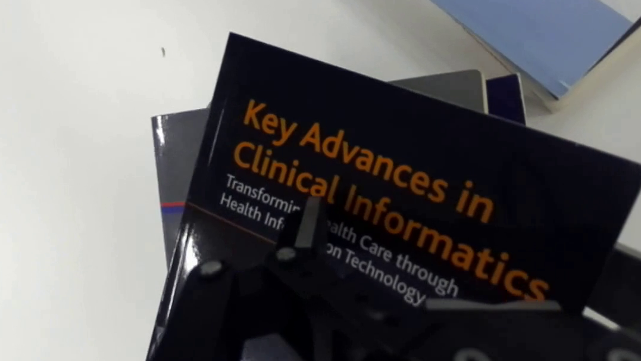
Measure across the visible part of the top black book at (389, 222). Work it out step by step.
Physical span ≈ 14.2 cm
Endpoints: (195, 169), (596, 279)
Span in pixels = √((596 - 195)² + (279 - 169)²) = 416 px
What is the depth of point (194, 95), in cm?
32.5
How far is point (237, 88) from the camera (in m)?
0.152
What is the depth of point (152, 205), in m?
0.349
